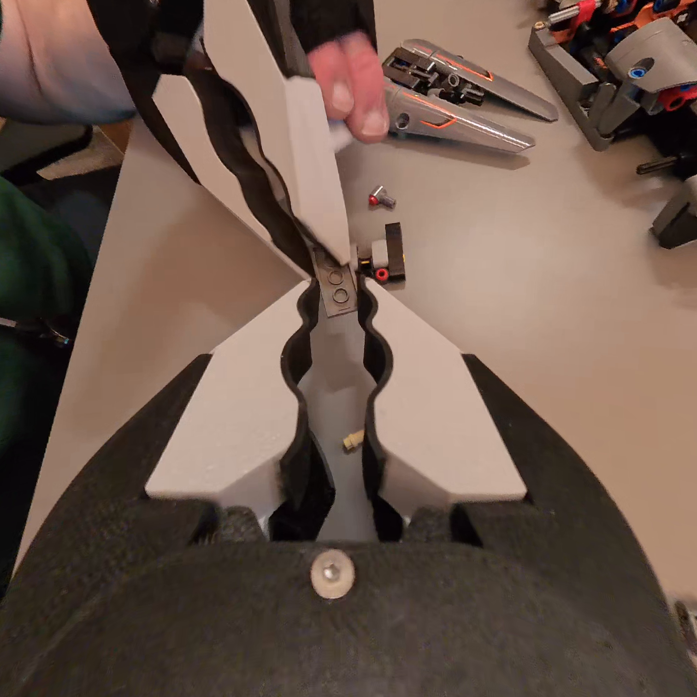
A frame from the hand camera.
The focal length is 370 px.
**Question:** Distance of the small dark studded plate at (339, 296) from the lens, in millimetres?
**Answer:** 151 mm

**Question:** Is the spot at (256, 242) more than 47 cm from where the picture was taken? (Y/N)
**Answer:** N

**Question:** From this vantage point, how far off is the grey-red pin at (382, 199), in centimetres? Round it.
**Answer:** 21 cm

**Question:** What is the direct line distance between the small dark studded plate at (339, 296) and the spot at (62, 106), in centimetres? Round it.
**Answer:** 36 cm

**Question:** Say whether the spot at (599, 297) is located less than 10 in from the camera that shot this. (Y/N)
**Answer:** Y

